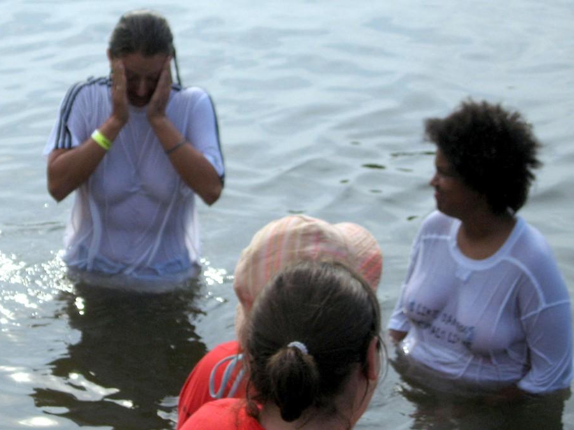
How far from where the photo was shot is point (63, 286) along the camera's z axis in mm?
6339

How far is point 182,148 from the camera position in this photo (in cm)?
532

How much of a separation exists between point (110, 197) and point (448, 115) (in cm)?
191

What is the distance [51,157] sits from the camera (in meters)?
5.42

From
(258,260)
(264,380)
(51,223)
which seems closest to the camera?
(264,380)

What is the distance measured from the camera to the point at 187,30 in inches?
476

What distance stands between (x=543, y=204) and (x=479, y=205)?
3.35 metres

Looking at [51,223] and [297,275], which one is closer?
[297,275]

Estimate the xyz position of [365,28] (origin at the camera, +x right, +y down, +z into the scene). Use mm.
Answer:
(862, -2045, 12024)

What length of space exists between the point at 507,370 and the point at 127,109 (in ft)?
7.09

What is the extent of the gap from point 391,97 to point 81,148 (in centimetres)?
502

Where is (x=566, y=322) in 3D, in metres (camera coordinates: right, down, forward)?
(1.13, 0.43, 4.43)

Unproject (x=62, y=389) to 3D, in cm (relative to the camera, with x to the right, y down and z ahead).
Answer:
(-109, 85, 535)

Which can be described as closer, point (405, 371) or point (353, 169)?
point (405, 371)

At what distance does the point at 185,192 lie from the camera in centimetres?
566

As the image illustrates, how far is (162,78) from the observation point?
5.26m

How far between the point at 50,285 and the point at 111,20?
6656 mm

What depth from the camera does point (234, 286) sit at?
122 inches

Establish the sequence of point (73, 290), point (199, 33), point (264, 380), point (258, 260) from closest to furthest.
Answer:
1. point (264, 380)
2. point (258, 260)
3. point (73, 290)
4. point (199, 33)

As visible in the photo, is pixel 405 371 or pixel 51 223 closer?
pixel 405 371

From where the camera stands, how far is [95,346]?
5.80 metres

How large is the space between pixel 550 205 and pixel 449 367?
122 inches

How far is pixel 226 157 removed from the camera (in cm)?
871
